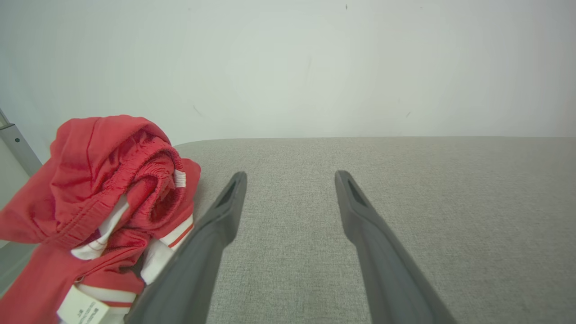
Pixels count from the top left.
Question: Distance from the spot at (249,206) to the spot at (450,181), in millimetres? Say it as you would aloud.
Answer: two hundred seventy-three millimetres

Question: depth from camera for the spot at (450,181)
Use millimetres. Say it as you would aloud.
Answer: two hundred ninety-three millimetres

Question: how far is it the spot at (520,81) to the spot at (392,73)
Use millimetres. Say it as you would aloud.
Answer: three hundred thirty-nine millimetres

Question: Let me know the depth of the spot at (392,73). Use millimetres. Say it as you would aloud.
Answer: five hundred fifty millimetres

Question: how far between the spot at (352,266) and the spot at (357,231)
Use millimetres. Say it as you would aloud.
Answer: one hundred forty-three millimetres

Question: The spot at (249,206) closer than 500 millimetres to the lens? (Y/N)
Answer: Y

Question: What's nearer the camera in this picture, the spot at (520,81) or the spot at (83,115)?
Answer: the spot at (520,81)

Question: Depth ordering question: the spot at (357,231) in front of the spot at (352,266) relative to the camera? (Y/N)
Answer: Y

